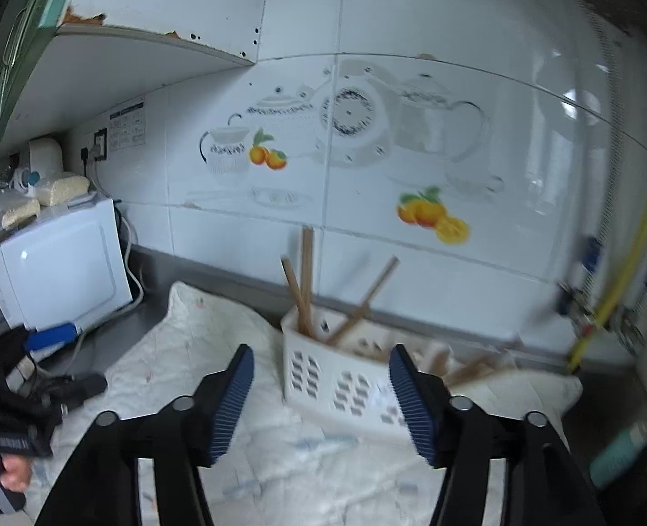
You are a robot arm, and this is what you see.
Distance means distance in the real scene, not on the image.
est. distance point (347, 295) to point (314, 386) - 15.2 centimetres
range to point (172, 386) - 35.8 centimetres
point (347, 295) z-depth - 42.2 centimetres
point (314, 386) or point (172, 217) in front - point (314, 386)
